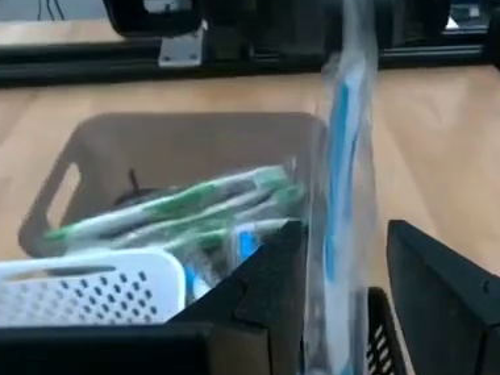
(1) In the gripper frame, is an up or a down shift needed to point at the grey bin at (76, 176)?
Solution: Down.
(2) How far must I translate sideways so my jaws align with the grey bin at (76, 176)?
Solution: 18.2 cm left.
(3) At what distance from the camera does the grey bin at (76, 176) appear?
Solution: Roughly 32.1 cm.
